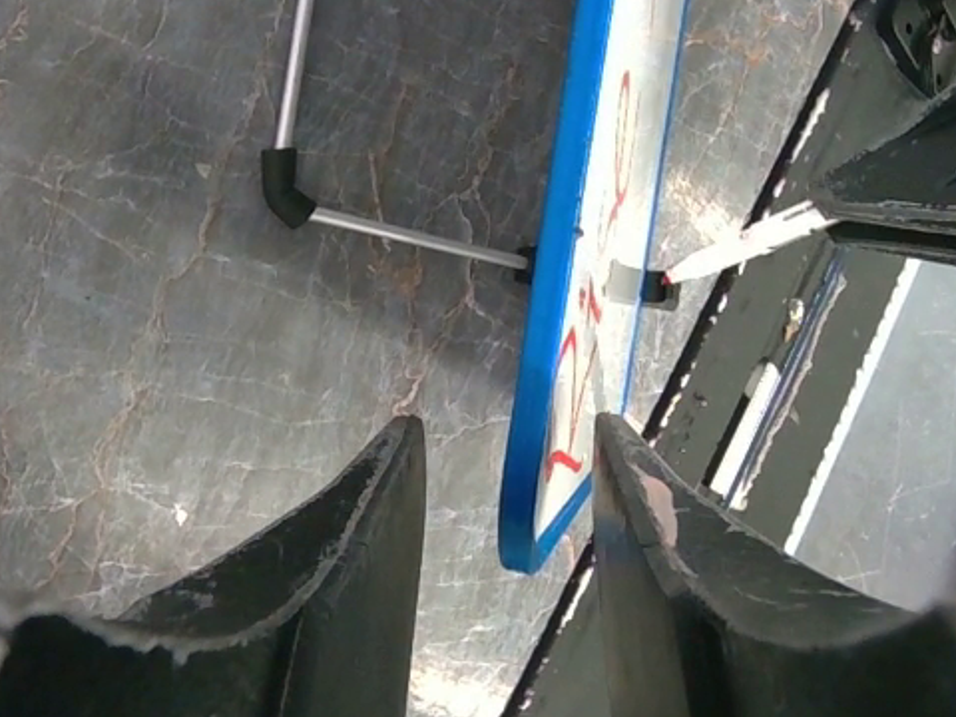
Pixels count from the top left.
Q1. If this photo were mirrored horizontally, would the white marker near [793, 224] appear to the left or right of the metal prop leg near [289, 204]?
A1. left

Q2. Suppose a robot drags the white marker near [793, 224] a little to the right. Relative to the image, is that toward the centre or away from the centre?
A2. away from the centre

